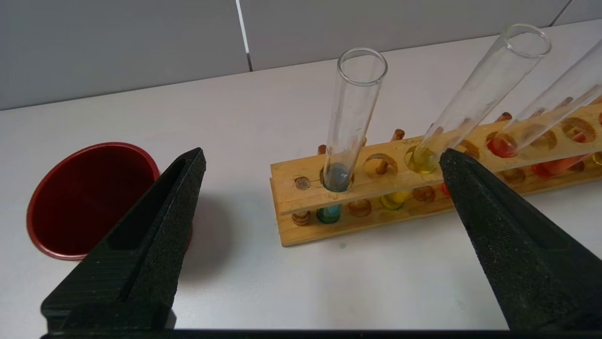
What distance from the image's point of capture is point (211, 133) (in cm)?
33.3

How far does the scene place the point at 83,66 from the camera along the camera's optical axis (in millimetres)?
324

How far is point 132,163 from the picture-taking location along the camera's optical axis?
0.23 meters

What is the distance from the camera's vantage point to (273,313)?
9.50 inches

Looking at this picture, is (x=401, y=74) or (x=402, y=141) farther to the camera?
(x=401, y=74)

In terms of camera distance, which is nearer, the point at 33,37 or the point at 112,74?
the point at 33,37

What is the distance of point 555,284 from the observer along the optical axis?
2.62 inches

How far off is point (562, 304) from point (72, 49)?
0.40m

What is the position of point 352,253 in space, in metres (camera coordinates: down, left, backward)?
(0.075, -0.048, -0.264)

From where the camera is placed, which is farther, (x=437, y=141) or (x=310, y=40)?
(x=310, y=40)

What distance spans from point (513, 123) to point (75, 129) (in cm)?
41.6

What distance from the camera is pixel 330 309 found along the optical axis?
0.24 metres

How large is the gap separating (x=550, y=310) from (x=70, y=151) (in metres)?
0.40

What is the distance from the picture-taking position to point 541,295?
0.231 feet

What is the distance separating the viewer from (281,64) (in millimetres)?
375

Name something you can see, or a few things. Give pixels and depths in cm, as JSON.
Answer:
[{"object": "dark red cup", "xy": [89, 197], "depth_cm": 23.2}]

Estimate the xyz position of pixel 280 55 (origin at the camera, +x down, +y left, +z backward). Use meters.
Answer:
(-0.133, 0.021, -0.363)

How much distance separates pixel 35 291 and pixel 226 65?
28.4cm
